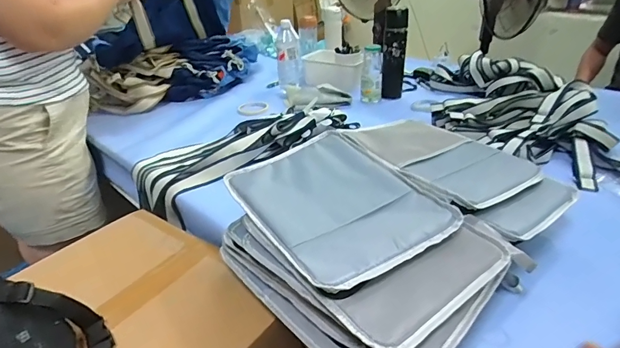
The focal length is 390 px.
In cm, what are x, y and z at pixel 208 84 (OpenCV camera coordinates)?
(-32.7, -29.0, 127.1)

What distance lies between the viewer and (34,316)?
18.61 inches

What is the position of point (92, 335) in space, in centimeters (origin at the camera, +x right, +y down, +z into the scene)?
(-29.2, 21.6, 53.0)

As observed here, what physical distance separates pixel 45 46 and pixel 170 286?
0.582m

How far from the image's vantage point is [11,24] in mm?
768

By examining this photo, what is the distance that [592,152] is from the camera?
0.853 m

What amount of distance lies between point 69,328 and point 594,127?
3.458 ft

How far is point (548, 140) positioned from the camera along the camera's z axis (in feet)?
2.895

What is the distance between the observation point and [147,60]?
125.0 cm

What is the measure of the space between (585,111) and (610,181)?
20.2 cm

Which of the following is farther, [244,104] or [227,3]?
[227,3]

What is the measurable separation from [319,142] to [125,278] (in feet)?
1.272

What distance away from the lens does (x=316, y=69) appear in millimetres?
1443

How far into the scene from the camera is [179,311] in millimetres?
558

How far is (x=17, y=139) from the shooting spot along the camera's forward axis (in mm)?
885

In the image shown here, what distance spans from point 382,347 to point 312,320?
0.125 metres

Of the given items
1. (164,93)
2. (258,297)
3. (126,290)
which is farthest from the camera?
(164,93)

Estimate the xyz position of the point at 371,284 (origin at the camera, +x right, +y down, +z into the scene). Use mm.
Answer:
(67, 120, 429)

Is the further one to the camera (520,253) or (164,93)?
(164,93)

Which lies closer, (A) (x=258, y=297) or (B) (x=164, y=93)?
(A) (x=258, y=297)

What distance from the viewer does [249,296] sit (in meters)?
0.553

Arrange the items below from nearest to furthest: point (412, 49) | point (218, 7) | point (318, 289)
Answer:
point (318, 289), point (218, 7), point (412, 49)

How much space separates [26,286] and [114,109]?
0.837 m
